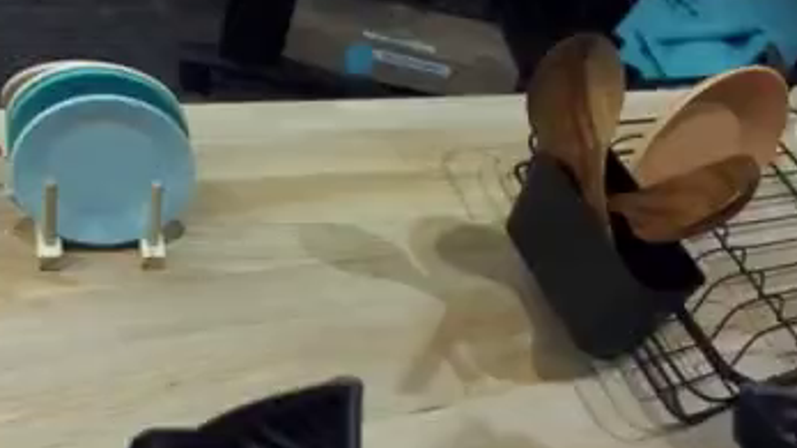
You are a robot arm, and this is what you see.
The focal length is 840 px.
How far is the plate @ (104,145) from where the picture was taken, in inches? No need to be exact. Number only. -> 21
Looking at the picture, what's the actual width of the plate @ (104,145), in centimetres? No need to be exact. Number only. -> 11
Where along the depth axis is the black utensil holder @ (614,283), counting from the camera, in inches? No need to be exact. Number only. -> 23
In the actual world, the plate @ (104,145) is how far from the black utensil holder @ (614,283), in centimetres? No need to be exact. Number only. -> 35
